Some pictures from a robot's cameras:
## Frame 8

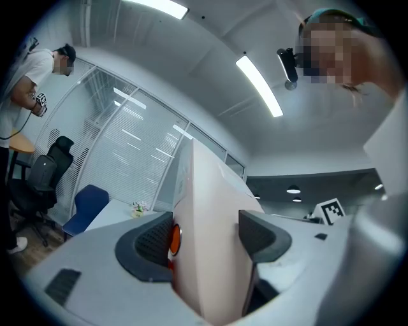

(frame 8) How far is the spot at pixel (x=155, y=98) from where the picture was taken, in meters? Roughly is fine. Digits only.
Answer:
1.3
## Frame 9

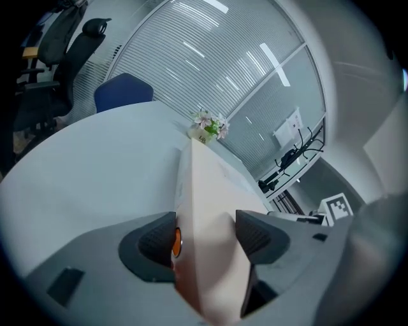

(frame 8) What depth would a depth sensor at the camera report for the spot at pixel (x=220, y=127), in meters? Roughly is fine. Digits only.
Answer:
2.2
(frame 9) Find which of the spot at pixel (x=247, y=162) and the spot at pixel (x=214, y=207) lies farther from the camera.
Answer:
spot at pixel (x=247, y=162)
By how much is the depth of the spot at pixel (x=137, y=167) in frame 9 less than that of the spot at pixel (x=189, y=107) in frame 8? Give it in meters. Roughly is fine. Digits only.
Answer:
1.5
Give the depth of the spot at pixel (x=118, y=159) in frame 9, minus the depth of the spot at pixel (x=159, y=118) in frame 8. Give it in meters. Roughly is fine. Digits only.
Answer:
-1.2
